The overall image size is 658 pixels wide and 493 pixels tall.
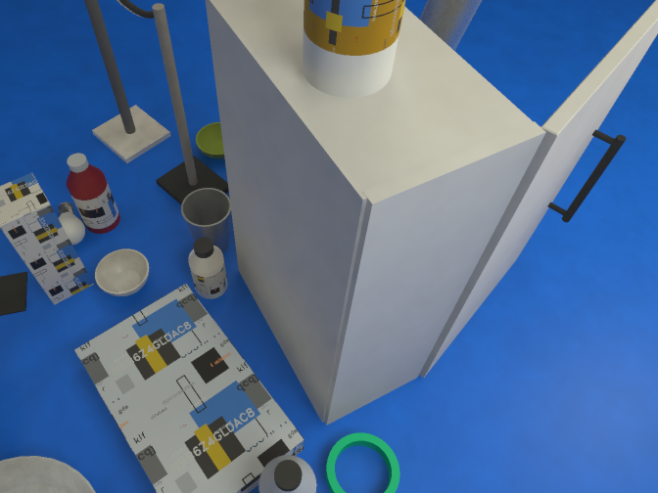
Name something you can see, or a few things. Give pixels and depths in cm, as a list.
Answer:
- tile [2, 295]: 87.1 cm
- bottle [208, 269]: 83.3 cm
- bowl [122, 272]: 91.2 cm

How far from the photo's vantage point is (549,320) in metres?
0.923

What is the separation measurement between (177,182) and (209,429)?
1.589 ft

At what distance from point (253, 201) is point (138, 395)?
1.054 feet

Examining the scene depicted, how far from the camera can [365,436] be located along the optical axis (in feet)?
2.517

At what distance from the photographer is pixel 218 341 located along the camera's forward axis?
801 millimetres

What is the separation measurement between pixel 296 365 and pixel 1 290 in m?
0.509

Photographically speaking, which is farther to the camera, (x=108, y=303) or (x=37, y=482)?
(x=108, y=303)

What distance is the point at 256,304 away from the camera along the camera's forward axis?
2.952 feet

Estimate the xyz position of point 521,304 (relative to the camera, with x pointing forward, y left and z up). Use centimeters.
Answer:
(93.6, -31.5, -9.6)

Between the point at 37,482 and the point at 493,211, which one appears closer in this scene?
the point at 493,211

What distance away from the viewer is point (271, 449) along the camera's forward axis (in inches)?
28.33

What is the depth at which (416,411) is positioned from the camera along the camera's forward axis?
0.818 metres

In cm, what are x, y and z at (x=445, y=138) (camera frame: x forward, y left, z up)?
(43.0, -8.8, 8.3)

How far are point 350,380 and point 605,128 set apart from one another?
2.812 feet

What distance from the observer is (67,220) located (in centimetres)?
90.8

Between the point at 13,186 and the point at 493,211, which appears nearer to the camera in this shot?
the point at 493,211

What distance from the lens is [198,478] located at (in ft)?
2.268
